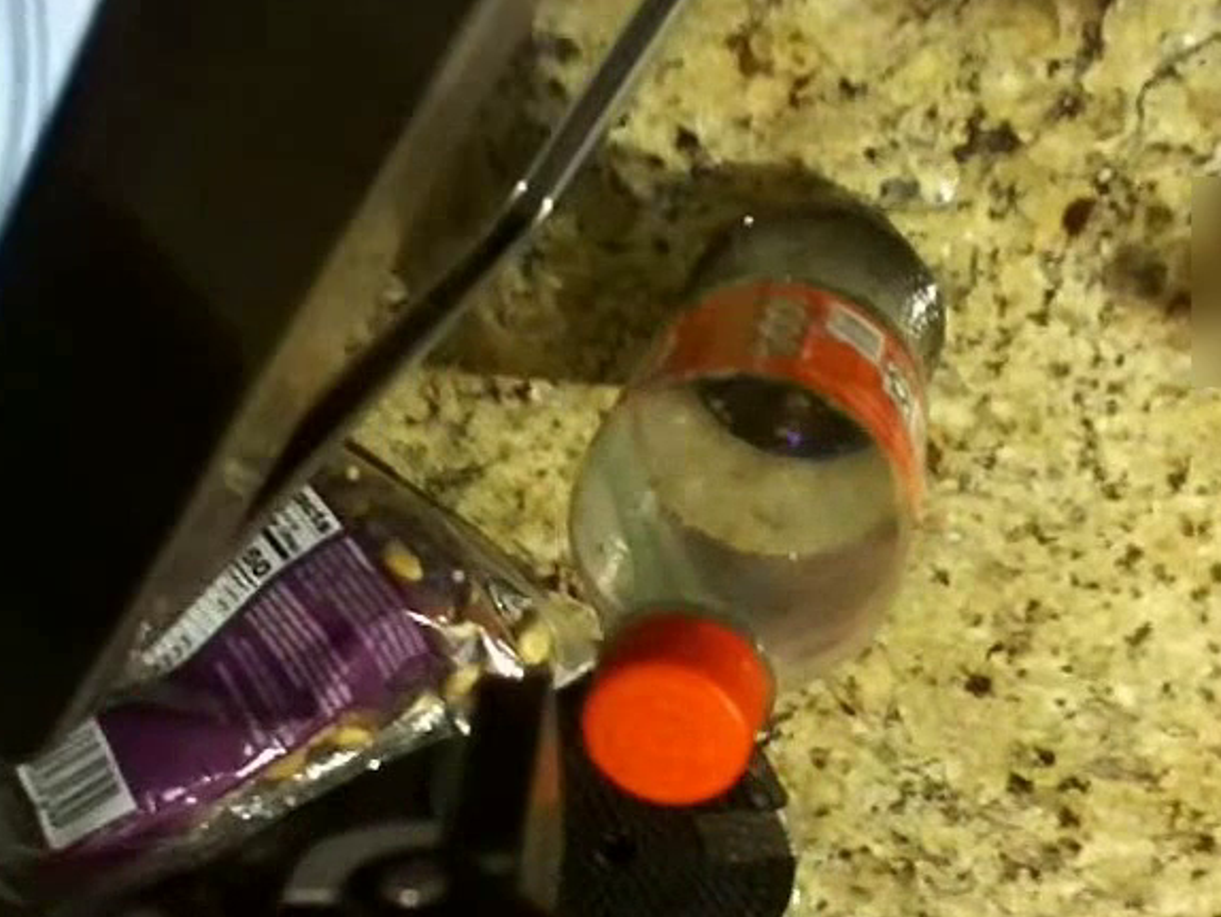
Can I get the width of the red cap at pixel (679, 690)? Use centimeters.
Approximately 2.8 cm.
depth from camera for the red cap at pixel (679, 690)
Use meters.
About 0.258 m.
